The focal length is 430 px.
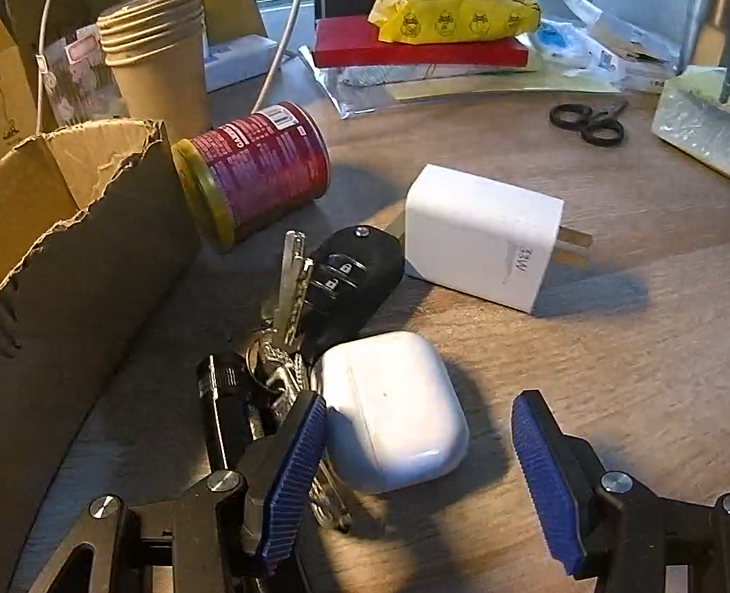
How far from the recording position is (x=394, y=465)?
11.4cm

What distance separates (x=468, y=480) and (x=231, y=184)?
145 mm

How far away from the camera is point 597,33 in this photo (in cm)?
30.4

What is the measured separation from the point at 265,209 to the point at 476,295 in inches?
3.96

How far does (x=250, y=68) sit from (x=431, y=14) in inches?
6.94

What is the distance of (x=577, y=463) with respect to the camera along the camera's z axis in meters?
0.08

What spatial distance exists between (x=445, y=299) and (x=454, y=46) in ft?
0.78

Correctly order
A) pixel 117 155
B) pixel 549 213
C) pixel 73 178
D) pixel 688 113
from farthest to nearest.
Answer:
1. pixel 688 113
2. pixel 73 178
3. pixel 117 155
4. pixel 549 213

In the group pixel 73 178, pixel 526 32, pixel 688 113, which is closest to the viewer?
pixel 73 178

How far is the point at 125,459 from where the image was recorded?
0.446ft

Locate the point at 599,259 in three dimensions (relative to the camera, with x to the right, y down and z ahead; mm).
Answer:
(113, -18, 185)

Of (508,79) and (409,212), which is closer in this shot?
(409,212)

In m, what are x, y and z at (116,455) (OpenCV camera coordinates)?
(-0.097, 0.060, 0.136)

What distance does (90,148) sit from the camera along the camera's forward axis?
17.8cm

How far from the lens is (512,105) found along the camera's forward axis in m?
0.29

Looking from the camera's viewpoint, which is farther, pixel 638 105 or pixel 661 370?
pixel 638 105

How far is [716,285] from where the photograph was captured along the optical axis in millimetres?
167

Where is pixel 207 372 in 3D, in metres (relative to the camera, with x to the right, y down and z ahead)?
(-0.055, 0.026, 0.140)

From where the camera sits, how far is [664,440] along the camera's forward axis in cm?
12.5

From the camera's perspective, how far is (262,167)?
17.6 cm

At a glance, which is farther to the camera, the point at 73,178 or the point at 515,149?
the point at 515,149

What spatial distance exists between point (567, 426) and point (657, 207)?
0.528 feet

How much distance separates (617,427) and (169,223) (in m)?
0.19
